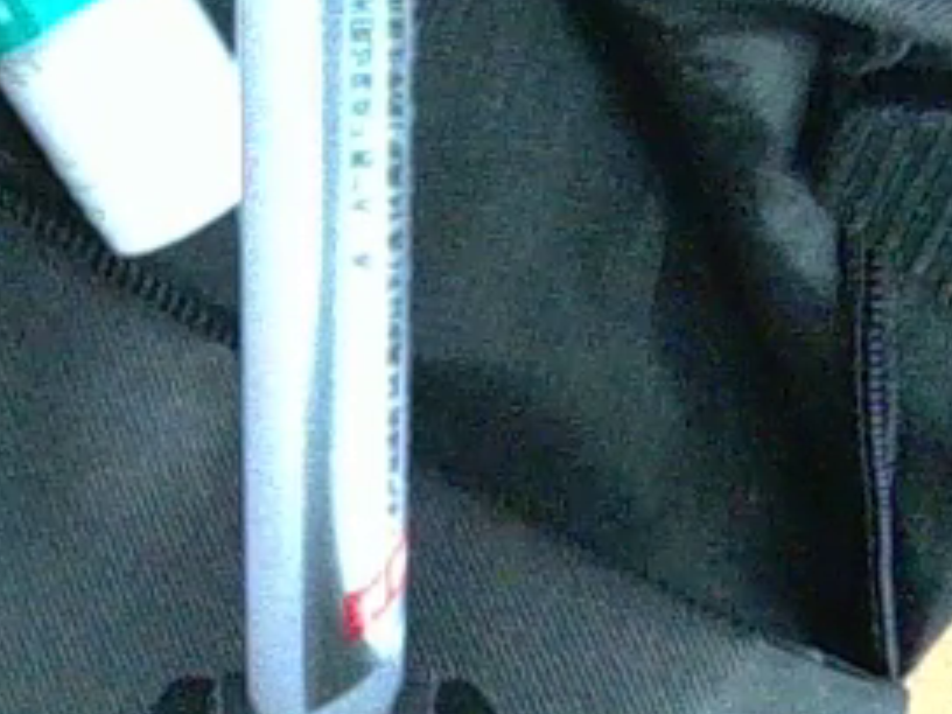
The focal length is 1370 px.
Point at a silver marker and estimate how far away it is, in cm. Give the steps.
Pixel: (330, 302)
Opposite edges: (243, 413), (407, 413)
Size in pixels = 407 - 243 = 164 px
True size: about 1.0 cm
Depth = focal length * true size / size in pixels = 1370 * 1.0 / 164 = 8.4 cm
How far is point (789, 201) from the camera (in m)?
0.147
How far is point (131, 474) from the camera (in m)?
0.135
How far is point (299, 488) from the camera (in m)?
0.085
